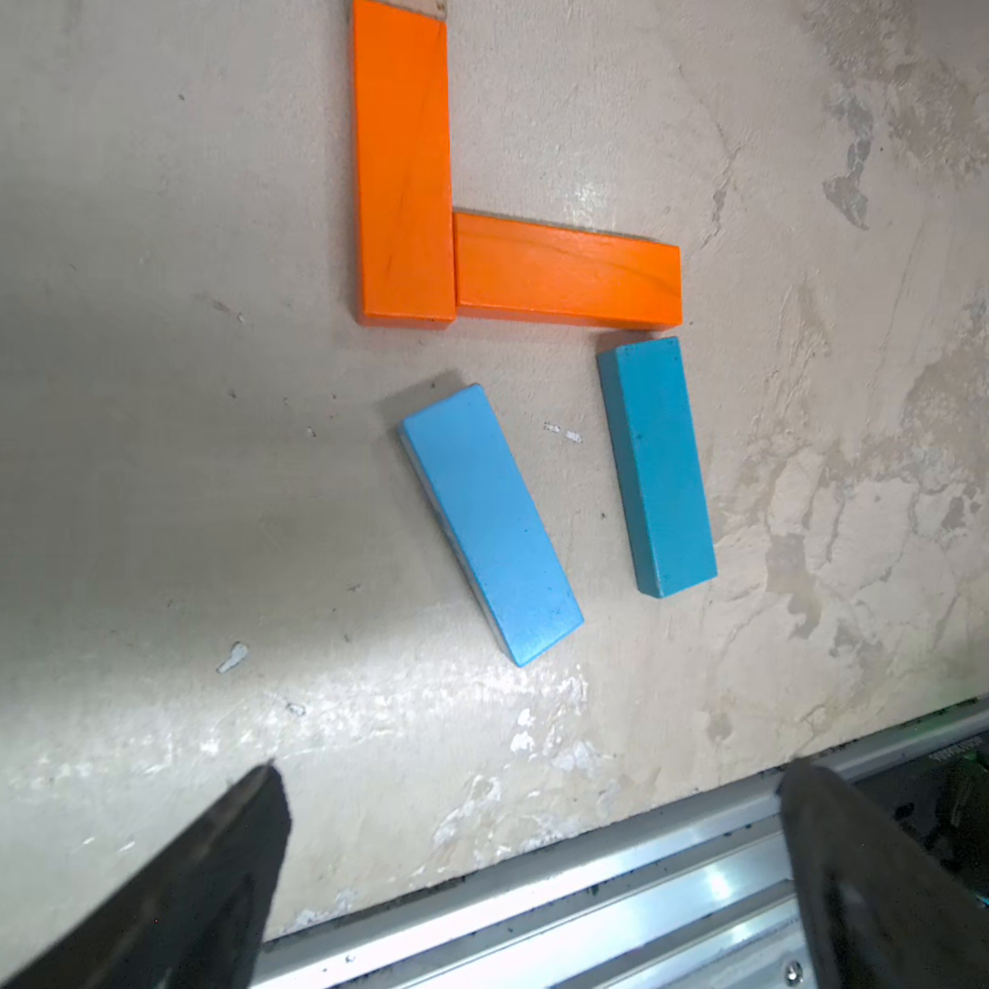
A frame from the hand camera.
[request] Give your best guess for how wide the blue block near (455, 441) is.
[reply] about 2.9cm
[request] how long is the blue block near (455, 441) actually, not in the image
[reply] about 8.3cm
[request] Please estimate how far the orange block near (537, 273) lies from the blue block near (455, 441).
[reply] about 6.0cm
